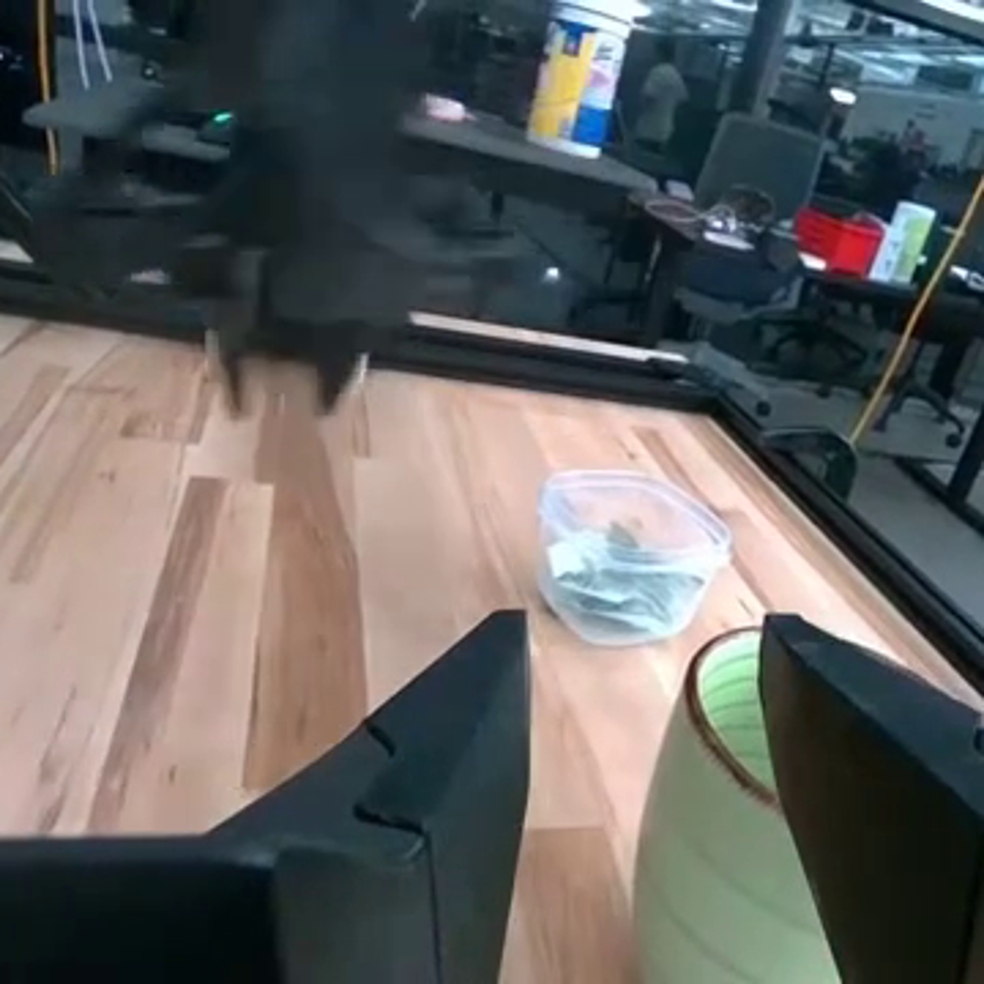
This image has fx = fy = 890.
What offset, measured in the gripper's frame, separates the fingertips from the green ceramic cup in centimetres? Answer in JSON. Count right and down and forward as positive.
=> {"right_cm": 2.5, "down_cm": 10.9, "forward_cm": 6.7}
